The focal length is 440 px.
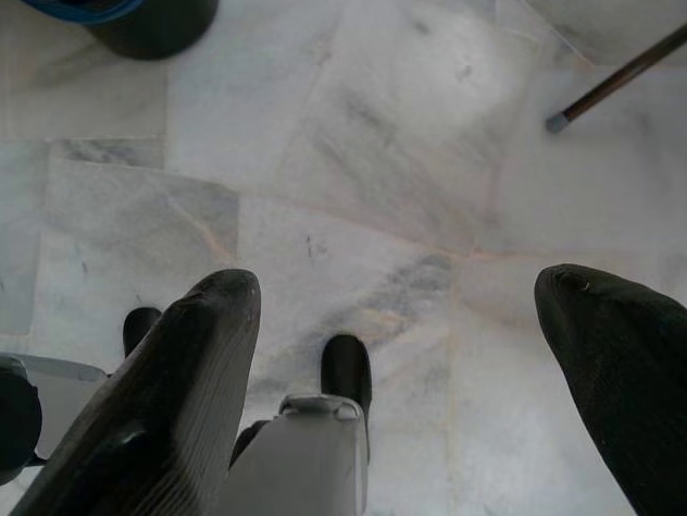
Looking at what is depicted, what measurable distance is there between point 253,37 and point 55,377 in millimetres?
568

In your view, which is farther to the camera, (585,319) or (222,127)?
(222,127)

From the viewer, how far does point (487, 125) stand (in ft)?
2.20

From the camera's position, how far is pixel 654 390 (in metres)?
0.06

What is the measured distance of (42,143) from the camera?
709 mm

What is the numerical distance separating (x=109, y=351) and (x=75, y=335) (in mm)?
61

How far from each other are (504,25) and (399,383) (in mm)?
582

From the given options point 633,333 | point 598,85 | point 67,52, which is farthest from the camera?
point 67,52

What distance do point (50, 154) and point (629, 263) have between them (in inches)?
36.89

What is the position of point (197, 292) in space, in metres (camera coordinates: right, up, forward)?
(-0.027, -0.006, 0.079)

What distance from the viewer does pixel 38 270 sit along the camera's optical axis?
69.6 cm

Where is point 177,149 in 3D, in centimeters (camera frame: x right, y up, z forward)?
(-26.7, 17.4, 69.2)

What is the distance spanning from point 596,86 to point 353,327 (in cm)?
53.0

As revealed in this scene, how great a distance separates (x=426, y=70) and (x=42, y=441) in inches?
26.32

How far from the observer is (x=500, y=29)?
68.1 centimetres

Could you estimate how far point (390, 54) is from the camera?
0.68 m

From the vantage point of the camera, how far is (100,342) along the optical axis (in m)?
0.69

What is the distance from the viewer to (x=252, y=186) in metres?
0.68

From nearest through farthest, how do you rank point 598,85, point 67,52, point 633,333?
point 633,333 → point 598,85 → point 67,52

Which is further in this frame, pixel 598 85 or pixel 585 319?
pixel 598 85

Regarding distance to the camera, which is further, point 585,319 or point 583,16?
point 583,16

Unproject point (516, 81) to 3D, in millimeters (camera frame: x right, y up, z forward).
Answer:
(271, 277, 675)

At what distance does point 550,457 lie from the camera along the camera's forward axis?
0.64 metres
